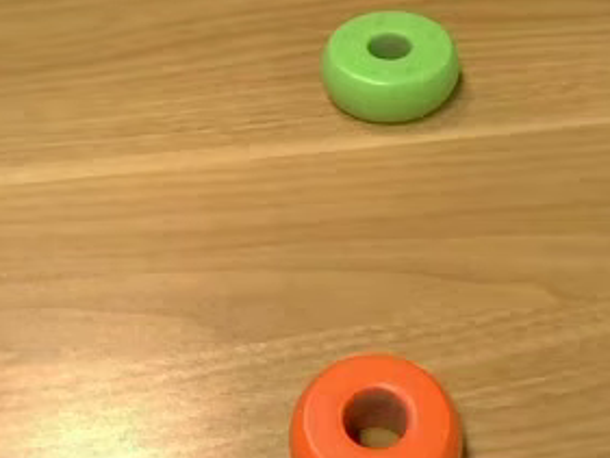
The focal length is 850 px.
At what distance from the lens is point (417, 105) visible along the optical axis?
31.0 centimetres

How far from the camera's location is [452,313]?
25.8 cm

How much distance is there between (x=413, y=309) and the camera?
260 millimetres

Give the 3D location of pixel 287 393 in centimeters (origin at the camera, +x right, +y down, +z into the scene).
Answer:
(-0.5, 4.6, 24.2)

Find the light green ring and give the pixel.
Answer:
(391, 98)

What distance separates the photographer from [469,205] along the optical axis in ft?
0.945

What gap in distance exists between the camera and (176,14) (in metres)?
0.376

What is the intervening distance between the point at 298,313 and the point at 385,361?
4.4 centimetres

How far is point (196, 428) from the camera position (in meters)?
0.236

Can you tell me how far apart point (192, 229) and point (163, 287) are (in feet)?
0.084

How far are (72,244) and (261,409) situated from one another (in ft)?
0.299

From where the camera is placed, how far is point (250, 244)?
0.921 ft

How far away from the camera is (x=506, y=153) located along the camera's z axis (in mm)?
304

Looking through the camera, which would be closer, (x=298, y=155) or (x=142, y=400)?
(x=142, y=400)

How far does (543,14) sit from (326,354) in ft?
0.643

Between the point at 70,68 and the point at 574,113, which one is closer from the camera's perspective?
the point at 574,113

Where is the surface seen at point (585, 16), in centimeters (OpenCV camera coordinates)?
(12.0, -9.2, 35.8)

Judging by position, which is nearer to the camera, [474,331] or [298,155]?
[474,331]
